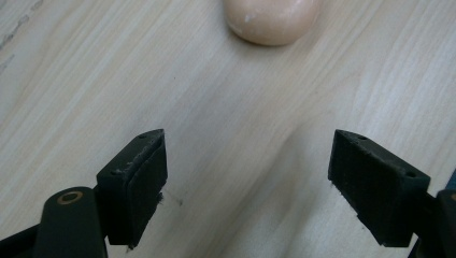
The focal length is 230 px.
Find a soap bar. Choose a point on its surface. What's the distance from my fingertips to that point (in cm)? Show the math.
Where the fingertips would meet: pixel (248, 144), depth ≈ 11.4 cm
Soap bar: pixel (270, 23), depth ≈ 12.0 cm
Ahead = object depth - fingertip depth = 12.0 - 11.4 = 0.6 cm
Right of the fingertips ≈ 1.2 cm
Down from the fingertips ≈ -6.2 cm
Straight-line distance = √(ahead² + right² + down²) = √(0.6² + 1.2² + (-6.2)²) = 6.3 cm
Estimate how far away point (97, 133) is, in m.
0.141
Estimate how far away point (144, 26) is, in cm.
15.1
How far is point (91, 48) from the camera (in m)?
0.150
